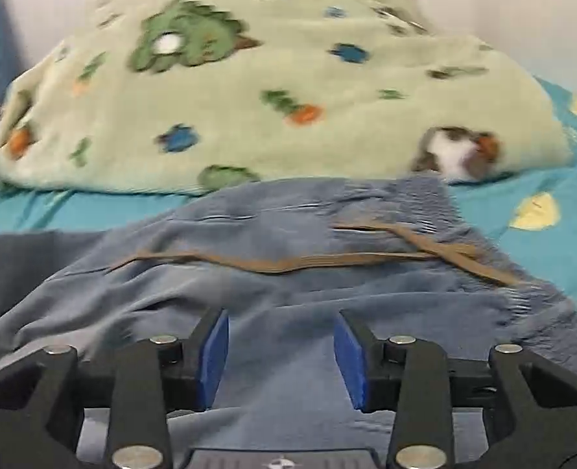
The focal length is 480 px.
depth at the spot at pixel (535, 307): 28.0 centimeters
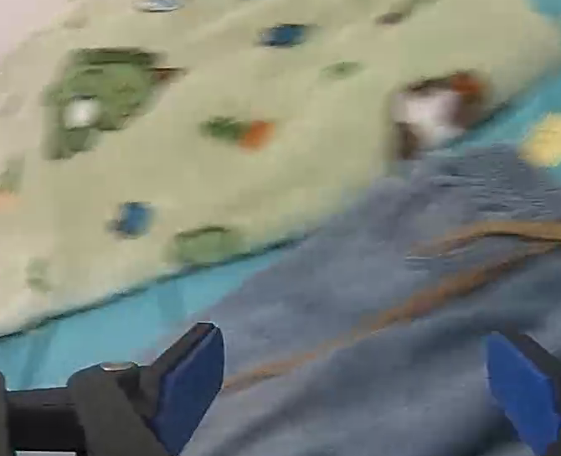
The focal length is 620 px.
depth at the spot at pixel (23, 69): 91.2 centimeters
